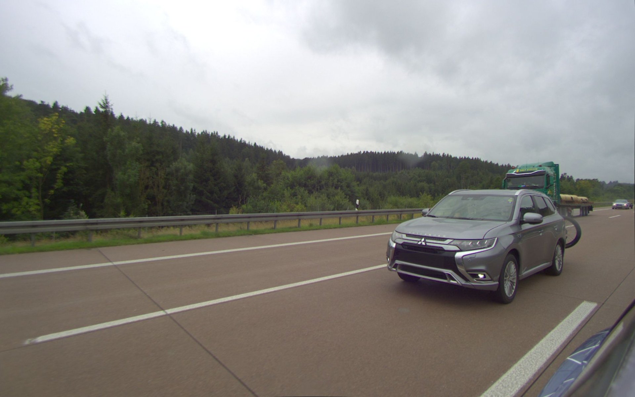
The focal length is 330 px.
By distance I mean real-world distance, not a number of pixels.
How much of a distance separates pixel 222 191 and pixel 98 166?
17.3 metres

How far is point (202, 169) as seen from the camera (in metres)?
50.4

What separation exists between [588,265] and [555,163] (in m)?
18.5

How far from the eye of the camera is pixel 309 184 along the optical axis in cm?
4019

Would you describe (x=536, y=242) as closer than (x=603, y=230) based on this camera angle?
Yes

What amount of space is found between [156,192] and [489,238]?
4724 cm

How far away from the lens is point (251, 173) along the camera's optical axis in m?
51.1

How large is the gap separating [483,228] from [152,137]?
157 ft

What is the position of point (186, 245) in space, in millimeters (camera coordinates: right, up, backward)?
(-3653, -1414, -9447)

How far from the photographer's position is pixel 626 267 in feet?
22.9

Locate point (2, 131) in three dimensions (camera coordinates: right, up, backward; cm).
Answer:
(-2501, 488, -2639)

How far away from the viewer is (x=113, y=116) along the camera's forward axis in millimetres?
37898

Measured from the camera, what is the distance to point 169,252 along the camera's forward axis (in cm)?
839

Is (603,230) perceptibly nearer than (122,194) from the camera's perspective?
Yes

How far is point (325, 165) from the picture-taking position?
47.5 meters

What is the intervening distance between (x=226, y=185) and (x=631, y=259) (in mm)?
49709

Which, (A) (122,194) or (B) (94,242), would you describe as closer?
(B) (94,242)

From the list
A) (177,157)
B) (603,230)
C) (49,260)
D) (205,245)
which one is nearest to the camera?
(49,260)

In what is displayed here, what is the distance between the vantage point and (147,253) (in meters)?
8.23

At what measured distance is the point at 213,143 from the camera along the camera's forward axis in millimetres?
51463

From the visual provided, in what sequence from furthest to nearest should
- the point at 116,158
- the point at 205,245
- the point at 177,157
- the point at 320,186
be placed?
the point at 177,157, the point at 320,186, the point at 116,158, the point at 205,245

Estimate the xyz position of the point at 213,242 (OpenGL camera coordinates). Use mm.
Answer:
(-3076, -1419, -10101)

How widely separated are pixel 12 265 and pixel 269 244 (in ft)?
18.7
